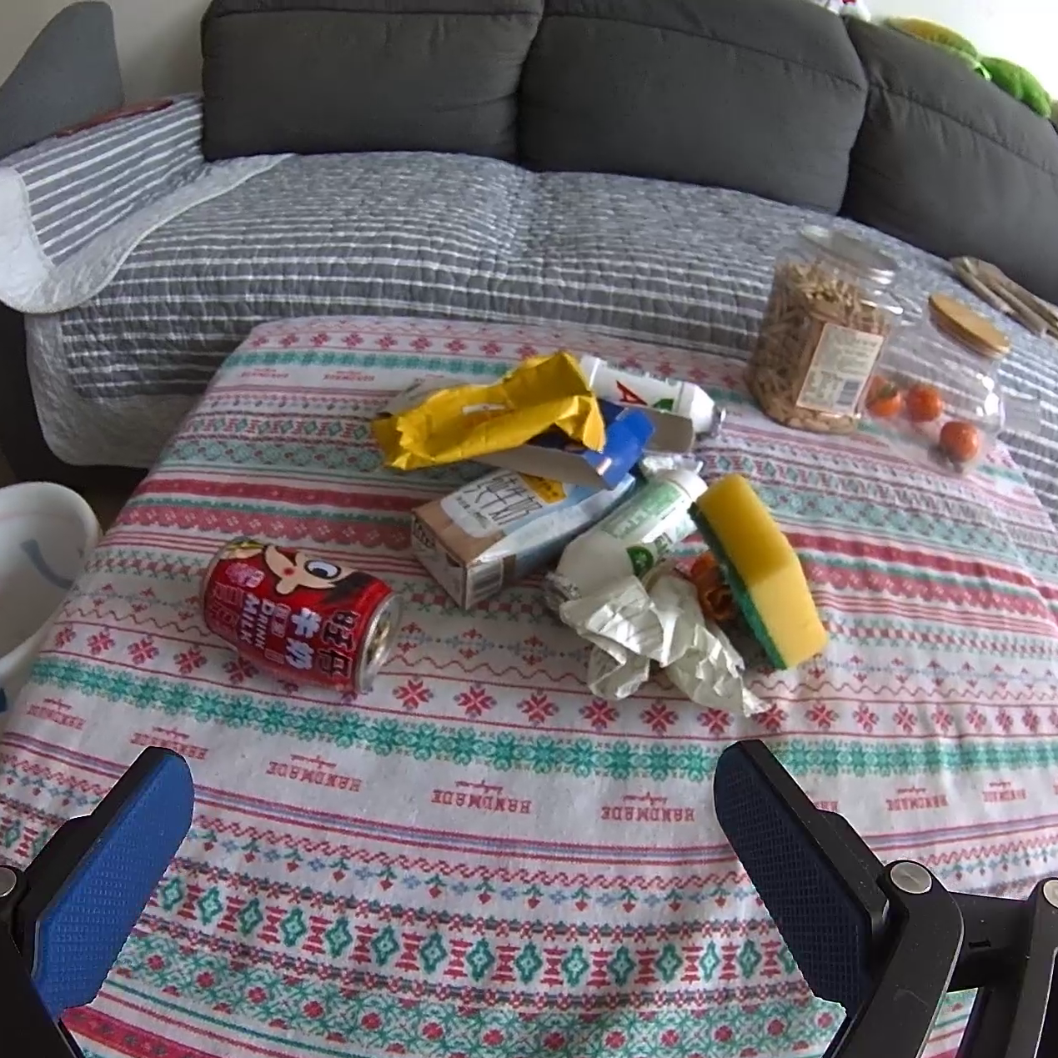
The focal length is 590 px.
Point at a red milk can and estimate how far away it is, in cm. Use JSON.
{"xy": [299, 615], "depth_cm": 25.6}
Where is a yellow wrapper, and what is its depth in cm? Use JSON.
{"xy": [491, 413], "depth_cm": 32.5}
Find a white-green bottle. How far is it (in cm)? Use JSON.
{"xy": [633, 534], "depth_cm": 31.2}
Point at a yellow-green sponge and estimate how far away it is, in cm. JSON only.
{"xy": [762, 572], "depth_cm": 24.3}
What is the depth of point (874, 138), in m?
0.71
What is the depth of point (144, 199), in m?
0.75
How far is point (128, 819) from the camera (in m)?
0.08
